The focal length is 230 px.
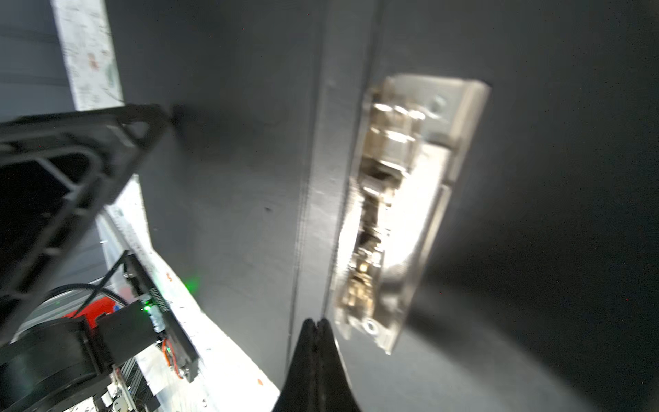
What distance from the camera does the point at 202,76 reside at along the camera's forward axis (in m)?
0.131

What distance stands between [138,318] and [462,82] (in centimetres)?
41.4

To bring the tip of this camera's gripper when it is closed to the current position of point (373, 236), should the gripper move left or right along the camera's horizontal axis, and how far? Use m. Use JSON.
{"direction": "right", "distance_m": 0.022}

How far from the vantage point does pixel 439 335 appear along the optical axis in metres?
0.085

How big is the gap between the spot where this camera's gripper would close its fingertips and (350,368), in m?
0.044

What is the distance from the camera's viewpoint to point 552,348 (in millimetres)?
66

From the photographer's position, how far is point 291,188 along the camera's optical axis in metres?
0.112

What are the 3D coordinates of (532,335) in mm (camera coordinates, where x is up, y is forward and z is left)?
(-37, 68, -63)

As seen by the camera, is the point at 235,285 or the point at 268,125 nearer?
the point at 268,125

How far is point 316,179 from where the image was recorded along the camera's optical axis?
102mm

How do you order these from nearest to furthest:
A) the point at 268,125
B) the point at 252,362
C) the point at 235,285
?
1. the point at 268,125
2. the point at 235,285
3. the point at 252,362

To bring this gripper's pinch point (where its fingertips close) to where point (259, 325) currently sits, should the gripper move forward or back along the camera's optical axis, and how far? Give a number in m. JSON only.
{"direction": "forward", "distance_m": 0.072}

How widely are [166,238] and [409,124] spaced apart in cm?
26.4

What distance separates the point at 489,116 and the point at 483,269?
0.042 metres

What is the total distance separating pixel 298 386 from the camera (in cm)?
6.2

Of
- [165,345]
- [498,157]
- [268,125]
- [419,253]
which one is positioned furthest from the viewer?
[165,345]

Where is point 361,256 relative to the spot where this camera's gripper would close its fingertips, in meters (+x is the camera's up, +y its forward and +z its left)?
(0.029, 0.003, -0.018)

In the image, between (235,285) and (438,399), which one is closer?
(438,399)

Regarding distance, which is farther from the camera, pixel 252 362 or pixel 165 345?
pixel 165 345

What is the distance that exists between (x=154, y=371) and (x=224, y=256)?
56.0cm

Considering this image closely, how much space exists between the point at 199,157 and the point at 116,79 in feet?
0.516

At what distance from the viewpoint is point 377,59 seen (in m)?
0.074

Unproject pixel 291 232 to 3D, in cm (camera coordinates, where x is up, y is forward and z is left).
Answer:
(-1.5, 12.0, 1.5)

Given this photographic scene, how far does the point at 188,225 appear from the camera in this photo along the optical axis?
198mm

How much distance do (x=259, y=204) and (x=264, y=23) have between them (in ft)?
0.259

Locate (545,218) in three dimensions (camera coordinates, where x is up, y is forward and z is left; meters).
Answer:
(-0.004, 0.059, -0.058)

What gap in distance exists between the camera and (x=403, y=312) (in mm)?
92
